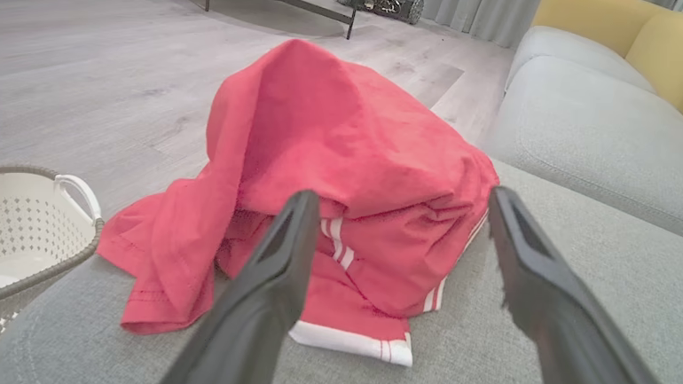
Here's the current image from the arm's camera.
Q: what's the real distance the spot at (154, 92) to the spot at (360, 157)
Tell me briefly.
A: About 1210 mm, straight-line.
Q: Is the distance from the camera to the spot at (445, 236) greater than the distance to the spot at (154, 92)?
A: No
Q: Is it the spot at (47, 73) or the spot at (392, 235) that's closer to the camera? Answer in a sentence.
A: The nearer one is the spot at (392, 235).
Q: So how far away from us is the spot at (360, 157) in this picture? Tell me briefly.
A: Roughly 247 mm.
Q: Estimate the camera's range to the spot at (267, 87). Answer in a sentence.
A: The spot at (267, 87) sits about 279 mm away.
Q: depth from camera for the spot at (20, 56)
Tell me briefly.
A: Somewhere near 1295 mm.
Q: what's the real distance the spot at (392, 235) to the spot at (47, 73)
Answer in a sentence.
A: The distance is about 1337 mm.
